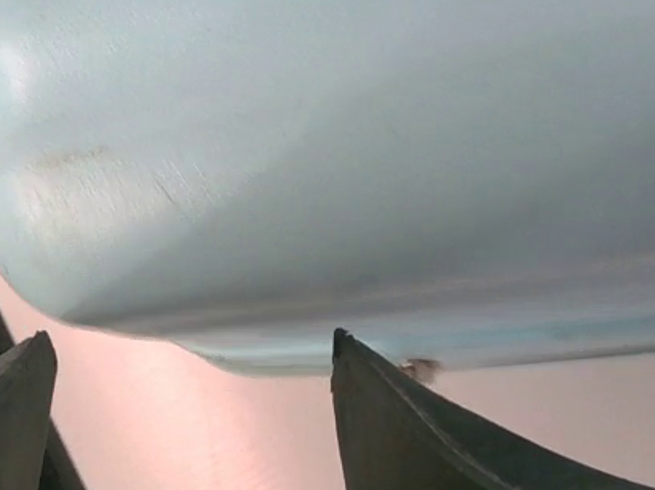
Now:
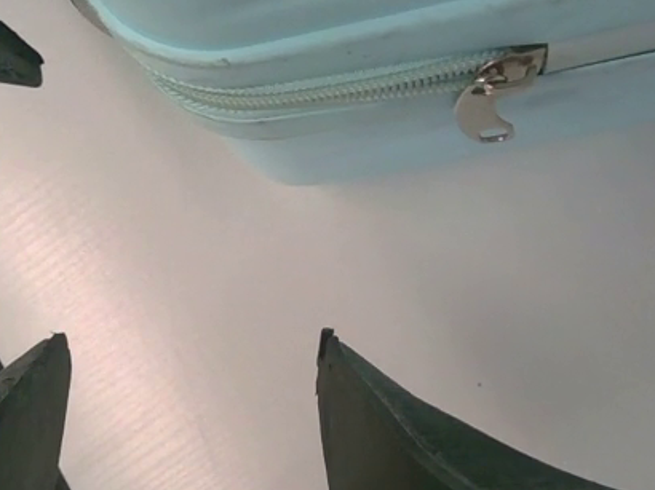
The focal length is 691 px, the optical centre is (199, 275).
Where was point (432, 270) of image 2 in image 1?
hidden
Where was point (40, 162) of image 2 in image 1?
hidden
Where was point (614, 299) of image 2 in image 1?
hidden
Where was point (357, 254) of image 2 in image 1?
hidden
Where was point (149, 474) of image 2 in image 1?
out of view
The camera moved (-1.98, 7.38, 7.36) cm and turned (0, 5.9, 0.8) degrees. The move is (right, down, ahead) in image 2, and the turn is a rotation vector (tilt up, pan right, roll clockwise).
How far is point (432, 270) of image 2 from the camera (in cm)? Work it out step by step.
Same point in image 1: hidden, so can't triangulate
Estimated depth ≈ 27.1 cm
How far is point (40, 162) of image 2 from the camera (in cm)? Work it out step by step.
Same point in image 1: hidden, so can't triangulate
Estimated depth ≈ 32.9 cm
